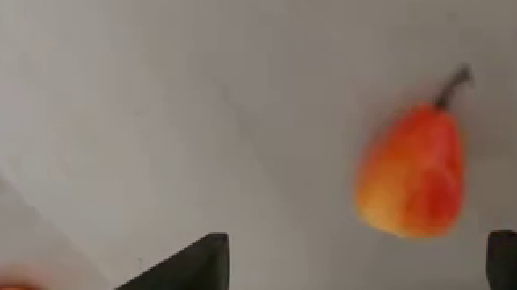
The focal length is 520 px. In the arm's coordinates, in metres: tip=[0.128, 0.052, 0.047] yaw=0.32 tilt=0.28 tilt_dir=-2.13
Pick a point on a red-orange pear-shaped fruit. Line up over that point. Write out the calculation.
Red-orange pear-shaped fruit: pixel (409, 194)
Spot straight below the gripper: (373, 177)
Offset right in the picture ≈ 0.010 m
Offset up in the picture ≈ -0.001 m
Picture right, in the arm's axes = (cos(yaw), sin(yaw)) = (cos(0.32), sin(0.32)) = (0.949, 0.315)
Picture up, in the arm's axes = (-sin(yaw), cos(yaw)) = (-0.315, 0.949)
Move = offset right · picture right + offset up · picture up = 0.010 · (0.949, 0.315) + (-0.001) · (-0.315, 0.949) = (0.010, 0.002) m
New position = tip + move = (0.128, 0.052) + (0.010, 0.002) = (0.138, 0.054) m
Length of the move = √(0.010² + 0.002²) = 0.010 m
Lined up already (within 0.02 m)? 0.010 < 0.02, so yes
